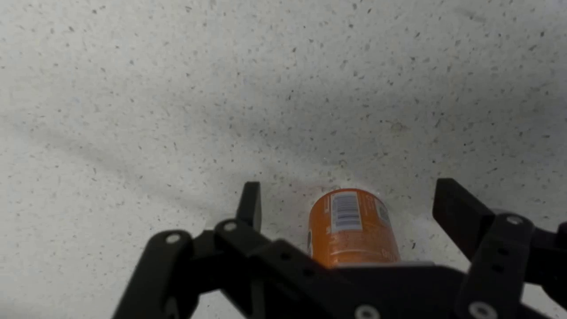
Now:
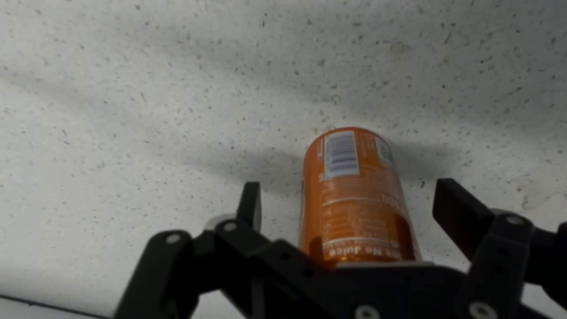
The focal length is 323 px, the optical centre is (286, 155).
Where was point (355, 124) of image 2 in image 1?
[358, 186]
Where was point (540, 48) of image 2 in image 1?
[511, 138]
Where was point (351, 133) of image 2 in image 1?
[355, 193]
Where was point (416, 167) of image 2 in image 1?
[408, 229]
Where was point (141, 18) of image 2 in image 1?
[188, 84]
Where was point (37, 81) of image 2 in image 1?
[84, 124]
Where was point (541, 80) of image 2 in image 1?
[513, 164]
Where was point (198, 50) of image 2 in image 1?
[231, 112]
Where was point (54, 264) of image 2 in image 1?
[44, 300]
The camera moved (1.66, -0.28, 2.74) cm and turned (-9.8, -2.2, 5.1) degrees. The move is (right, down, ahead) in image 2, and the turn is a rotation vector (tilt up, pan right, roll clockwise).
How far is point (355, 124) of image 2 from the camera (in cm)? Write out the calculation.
In image 1: (358, 186)
Lens distortion: small
With the camera's turn undone = (358, 186) rotated by (9.8, 2.2, -5.1) degrees = (371, 124)
Disparity in x = 371 - 355 = 16 px
Pixels from centre = 371 - 286 = 85 px
Depth = (focal length * move right - pixels from centre * move ahead) / disparity = (323 * 1.66 - 85 * 2.74) / 16 = (536.18 - 232.9) / 16 = 303.28 / 16 = 19.0 cm
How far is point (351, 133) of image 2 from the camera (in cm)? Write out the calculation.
In image 1: (355, 193)
Lens distortion: small
With the camera's turn undone = (355, 193) rotated by (9.8, 2.2, -5.1) degrees = (368, 131)
Disparity in x = 368 - 351 = 17 px
Pixels from centre = 368 - 286 = 82 px
Depth = (focal length * move right - pixels from centre * move ahead) / disparity = (323 * 1.66 - 82 * 2.74) / 17 = (536.18 - 224.68) / 17 = 311.5 / 17 = 18.3 cm
